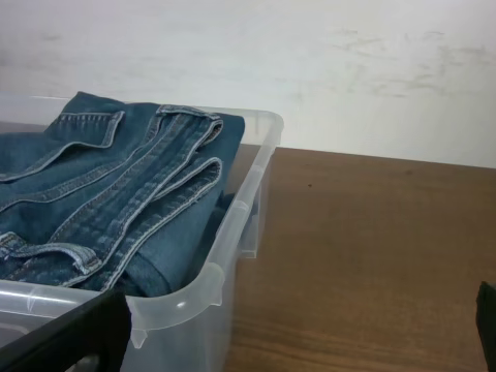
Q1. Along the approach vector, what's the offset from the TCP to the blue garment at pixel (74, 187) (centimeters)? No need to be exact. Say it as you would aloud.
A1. sixteen centimetres

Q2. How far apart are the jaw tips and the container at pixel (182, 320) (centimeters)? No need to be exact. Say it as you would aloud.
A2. six centimetres

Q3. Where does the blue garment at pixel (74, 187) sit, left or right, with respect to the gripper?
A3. left

